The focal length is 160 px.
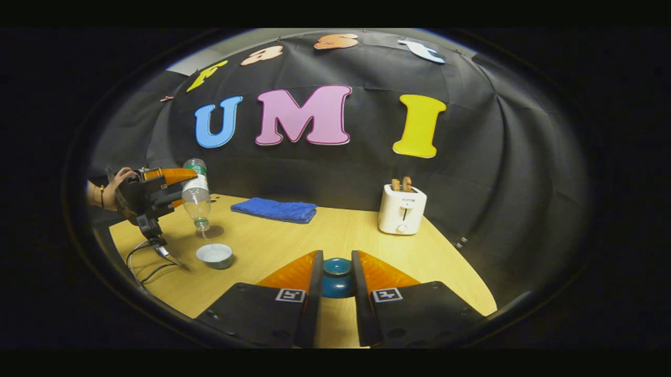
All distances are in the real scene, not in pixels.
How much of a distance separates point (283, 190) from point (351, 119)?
0.434 meters

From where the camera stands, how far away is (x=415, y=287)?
6.7cm

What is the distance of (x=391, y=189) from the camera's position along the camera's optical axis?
1.601 ft

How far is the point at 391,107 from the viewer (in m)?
0.433

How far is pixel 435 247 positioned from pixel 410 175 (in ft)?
1.065

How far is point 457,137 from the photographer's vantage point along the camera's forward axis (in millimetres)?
425

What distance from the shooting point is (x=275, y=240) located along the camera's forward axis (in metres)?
0.394

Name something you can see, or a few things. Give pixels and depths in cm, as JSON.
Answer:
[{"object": "lid", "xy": [336, 277], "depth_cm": 11.3}, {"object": "cup", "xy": [214, 255], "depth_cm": 24.4}, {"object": "bench", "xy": [325, 235], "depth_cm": 44.2}]

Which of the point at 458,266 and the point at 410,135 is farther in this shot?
the point at 410,135

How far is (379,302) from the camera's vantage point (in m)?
0.059

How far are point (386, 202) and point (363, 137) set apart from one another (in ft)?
0.887

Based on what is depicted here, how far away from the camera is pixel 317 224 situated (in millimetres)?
512

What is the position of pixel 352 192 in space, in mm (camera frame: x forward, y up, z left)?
(627, 39, -65)

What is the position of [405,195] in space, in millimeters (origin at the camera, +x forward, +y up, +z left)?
(411, 17, -193)

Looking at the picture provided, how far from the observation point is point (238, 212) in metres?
0.553

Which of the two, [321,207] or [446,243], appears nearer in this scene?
[446,243]

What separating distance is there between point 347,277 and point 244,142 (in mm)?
706

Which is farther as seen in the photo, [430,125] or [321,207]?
[321,207]
